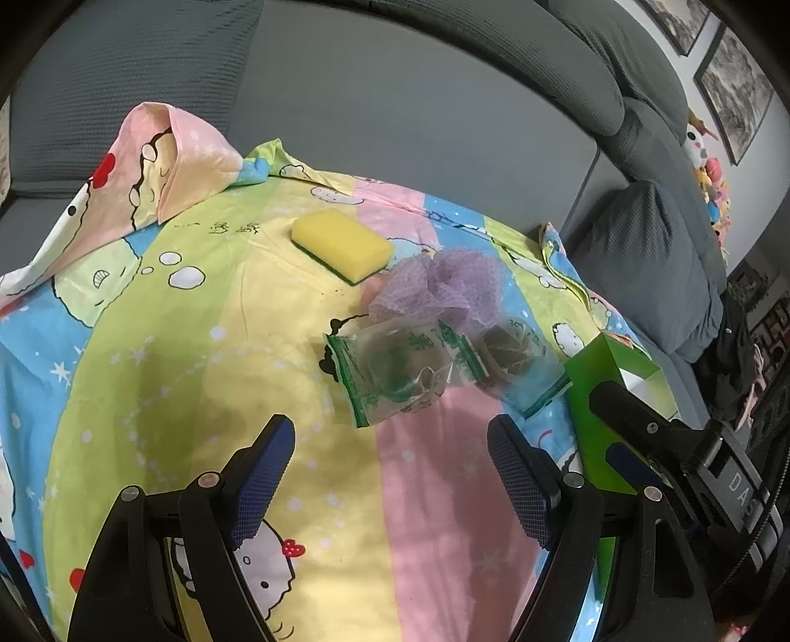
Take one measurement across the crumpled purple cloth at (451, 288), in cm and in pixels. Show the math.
Physical span: about 9.3 cm
Endpoints: (383, 278), (501, 297)
Span in the image = sqrt((501 - 383)^2 + (297 - 278)^2) = 120 px
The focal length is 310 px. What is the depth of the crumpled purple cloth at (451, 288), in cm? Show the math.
Depth = focal length * physical span / span in the image = 310 * 9.3 / 120 = 24.0 cm
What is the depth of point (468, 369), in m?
0.24
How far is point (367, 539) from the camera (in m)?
0.15
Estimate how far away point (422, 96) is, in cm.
38.9
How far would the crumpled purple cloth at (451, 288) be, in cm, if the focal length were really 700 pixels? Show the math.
Depth = focal length * physical span / span in the image = 700 * 9.3 / 120 = 54.3 cm
